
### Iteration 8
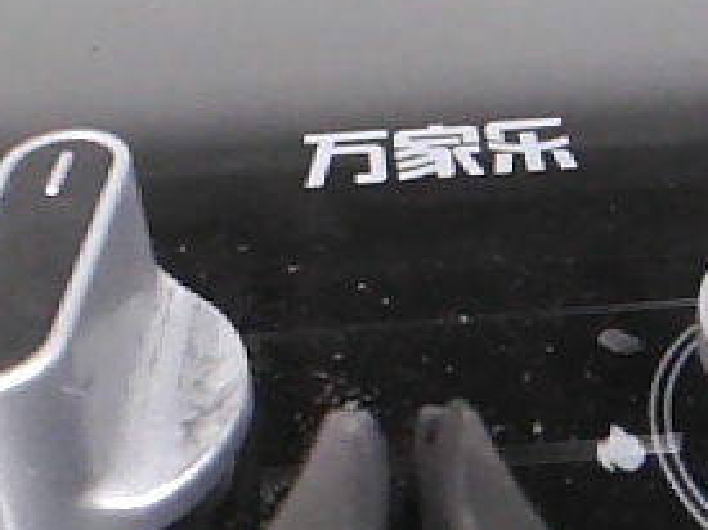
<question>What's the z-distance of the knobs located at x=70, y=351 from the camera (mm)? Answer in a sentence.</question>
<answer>I'd say 130 millimetres.</answer>
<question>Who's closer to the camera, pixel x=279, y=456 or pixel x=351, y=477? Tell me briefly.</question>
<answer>Pixel x=351, y=477, by the look of it.</answer>
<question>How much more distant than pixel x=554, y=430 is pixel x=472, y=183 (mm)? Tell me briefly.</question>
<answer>Around 45 millimetres, I think.</answer>
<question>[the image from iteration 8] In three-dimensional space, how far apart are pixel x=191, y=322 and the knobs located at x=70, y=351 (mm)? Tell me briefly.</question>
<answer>approx 31 millimetres</answer>

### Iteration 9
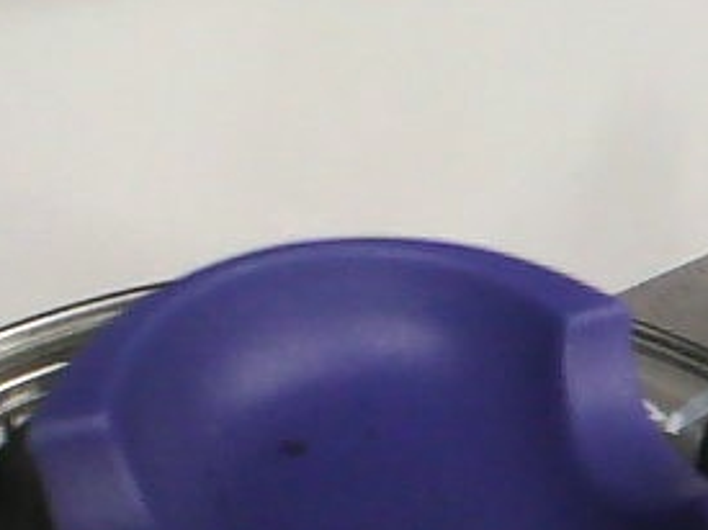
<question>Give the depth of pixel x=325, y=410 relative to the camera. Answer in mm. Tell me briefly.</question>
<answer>About 116 millimetres.</answer>
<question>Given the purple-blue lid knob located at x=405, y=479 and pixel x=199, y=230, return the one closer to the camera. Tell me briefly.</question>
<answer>The purple-blue lid knob located at x=405, y=479, it seems.</answer>
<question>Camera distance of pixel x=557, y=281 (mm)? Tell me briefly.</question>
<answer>Depth: 122 millimetres.</answer>
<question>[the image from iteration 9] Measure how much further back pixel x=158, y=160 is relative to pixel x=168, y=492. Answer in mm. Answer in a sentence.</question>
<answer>Depth difference is 393 millimetres.</answer>
